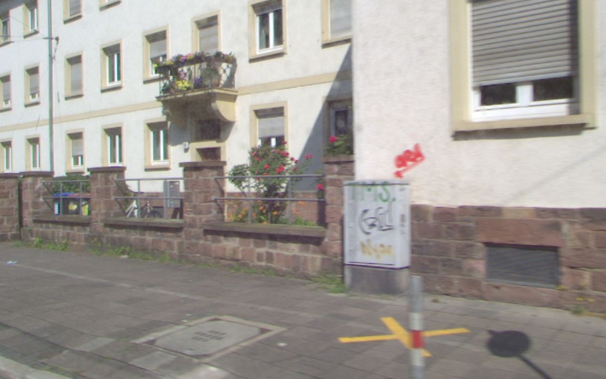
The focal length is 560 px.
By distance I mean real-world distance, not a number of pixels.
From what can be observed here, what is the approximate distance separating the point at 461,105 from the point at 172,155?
46.9 ft

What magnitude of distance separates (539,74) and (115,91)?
1828 cm

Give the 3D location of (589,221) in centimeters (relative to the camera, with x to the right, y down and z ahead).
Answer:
(280, 30, 548)

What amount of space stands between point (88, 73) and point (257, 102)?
375 inches

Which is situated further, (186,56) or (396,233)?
(186,56)

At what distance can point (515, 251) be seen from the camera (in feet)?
20.0

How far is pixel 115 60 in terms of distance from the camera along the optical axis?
21.6 m

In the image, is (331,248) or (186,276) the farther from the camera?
(186,276)

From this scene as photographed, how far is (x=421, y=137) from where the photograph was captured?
666 cm

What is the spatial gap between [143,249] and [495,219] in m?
6.39

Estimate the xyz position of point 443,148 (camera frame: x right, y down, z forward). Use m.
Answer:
(1.63, -0.46, 6.48)

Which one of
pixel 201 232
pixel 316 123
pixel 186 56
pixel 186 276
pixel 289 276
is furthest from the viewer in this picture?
pixel 186 56

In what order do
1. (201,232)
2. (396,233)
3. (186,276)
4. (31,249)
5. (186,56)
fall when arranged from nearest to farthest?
(396,233)
(186,276)
(201,232)
(31,249)
(186,56)

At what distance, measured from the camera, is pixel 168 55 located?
19.1 metres

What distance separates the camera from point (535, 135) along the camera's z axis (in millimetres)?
5850

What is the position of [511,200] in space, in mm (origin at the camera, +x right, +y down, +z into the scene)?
(2238, 115, 6009)

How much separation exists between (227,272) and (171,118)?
10772mm

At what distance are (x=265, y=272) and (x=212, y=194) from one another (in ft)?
5.75

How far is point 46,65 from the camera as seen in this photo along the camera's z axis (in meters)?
24.7

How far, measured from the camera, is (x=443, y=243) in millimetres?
6447

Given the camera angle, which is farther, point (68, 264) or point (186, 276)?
point (68, 264)

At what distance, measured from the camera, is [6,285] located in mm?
8198

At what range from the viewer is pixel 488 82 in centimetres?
628
